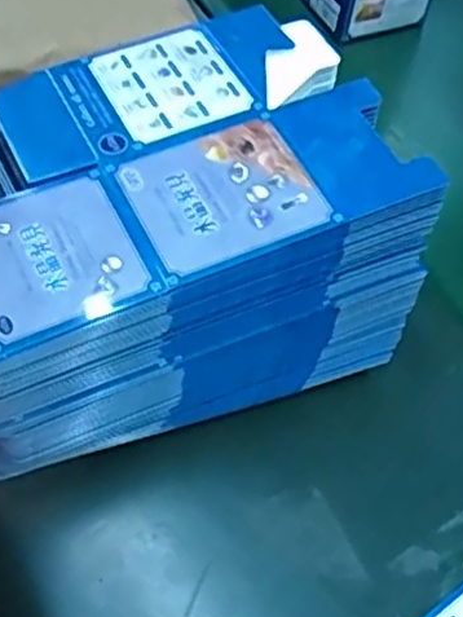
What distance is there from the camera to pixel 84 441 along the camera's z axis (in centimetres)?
38.2

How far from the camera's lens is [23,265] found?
33.9 cm

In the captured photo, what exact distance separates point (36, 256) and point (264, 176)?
11.3 centimetres

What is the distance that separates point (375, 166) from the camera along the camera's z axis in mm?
374

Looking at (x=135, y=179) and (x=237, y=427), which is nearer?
(x=135, y=179)

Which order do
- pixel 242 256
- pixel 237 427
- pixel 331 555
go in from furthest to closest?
1. pixel 237 427
2. pixel 331 555
3. pixel 242 256

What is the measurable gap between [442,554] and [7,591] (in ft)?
0.735

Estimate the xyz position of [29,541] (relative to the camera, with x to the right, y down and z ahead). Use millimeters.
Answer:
(-104, 119, 380)

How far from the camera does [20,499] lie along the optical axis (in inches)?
15.28

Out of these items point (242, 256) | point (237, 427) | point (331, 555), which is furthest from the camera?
point (237, 427)

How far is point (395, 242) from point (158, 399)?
14.2 centimetres

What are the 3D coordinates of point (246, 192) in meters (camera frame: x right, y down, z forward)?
(0.007, -0.054, 0.364)

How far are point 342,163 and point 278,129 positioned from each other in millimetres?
37

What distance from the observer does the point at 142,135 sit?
38.4 centimetres

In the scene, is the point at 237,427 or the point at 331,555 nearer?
the point at 331,555

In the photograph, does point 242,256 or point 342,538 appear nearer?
point 242,256

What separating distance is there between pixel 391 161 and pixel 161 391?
0.519ft

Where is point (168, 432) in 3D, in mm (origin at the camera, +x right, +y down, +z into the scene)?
(-35, 69, 419)

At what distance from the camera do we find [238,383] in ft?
1.343

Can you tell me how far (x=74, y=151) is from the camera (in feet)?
1.248

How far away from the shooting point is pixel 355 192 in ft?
1.195

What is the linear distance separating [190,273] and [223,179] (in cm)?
5.4

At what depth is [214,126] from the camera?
38.7 centimetres
